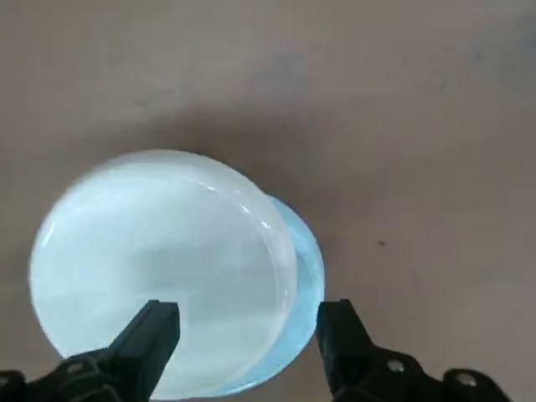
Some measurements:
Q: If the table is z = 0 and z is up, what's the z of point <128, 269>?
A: about 5.1 centimetres
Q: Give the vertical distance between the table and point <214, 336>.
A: about 5.2 centimetres
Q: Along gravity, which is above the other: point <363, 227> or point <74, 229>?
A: point <74, 229>
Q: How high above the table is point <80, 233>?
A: about 5.1 centimetres
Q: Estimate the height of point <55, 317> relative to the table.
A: about 5.0 centimetres
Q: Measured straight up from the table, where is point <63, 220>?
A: about 5.0 centimetres
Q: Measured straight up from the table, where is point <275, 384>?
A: about 0.0 centimetres
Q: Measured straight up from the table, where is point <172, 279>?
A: about 5.1 centimetres
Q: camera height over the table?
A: about 23.4 centimetres
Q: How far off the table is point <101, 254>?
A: about 5.1 centimetres
